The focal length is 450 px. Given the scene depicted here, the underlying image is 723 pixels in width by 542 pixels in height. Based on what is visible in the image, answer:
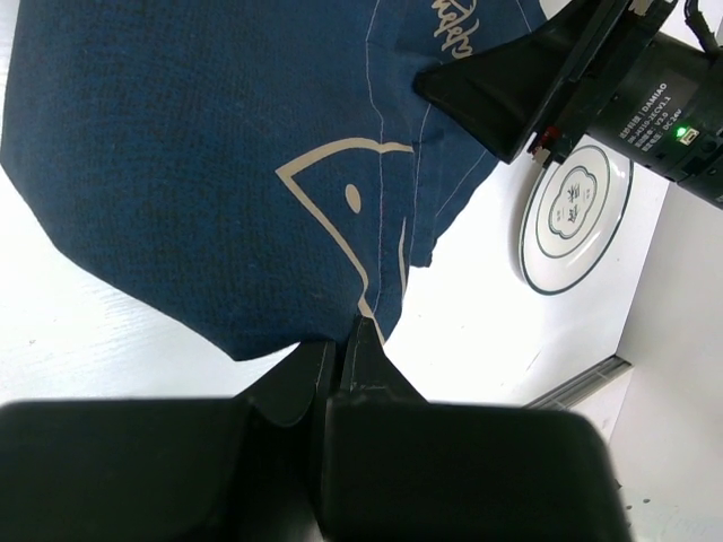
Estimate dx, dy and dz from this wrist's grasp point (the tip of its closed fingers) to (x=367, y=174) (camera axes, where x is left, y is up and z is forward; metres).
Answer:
(-0.009, 0.059, 0.039)

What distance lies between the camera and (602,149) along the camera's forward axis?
45.2 cm

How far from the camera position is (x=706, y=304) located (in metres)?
0.627

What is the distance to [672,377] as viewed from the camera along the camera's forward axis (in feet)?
2.263

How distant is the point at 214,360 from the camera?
28.7cm

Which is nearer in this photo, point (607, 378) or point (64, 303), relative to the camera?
point (64, 303)

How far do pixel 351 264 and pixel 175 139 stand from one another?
6.7 cm

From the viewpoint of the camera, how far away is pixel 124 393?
0.260 metres

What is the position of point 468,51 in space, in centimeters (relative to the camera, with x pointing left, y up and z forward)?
(-7.3, 15.3, 30.2)

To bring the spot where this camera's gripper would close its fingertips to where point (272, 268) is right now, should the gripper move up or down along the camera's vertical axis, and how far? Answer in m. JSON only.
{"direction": "up", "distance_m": 0.019}

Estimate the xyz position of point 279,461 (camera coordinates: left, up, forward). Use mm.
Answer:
(9, -21, 50)

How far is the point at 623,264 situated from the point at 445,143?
0.401 m

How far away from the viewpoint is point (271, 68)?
0.520 ft

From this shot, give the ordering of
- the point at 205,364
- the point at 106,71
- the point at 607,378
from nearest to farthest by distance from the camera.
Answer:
the point at 106,71 < the point at 205,364 < the point at 607,378

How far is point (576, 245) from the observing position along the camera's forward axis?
1.622 feet

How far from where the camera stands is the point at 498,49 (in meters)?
0.239

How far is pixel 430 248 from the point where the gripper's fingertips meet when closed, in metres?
0.211

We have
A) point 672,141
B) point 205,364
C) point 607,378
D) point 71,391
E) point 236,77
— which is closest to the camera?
point 236,77

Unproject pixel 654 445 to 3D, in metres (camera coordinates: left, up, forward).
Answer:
(-0.495, -0.288, 0.741)

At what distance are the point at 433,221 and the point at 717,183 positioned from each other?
172mm

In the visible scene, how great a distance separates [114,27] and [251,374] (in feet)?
0.754

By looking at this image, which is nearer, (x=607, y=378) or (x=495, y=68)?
(x=495, y=68)

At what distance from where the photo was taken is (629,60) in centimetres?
20.1

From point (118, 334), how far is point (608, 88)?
0.285 meters

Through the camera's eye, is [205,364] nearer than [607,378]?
Yes

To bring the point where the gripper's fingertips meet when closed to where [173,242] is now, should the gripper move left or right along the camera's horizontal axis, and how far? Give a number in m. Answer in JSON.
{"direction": "left", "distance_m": 0.047}

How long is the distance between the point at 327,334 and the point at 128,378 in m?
0.193
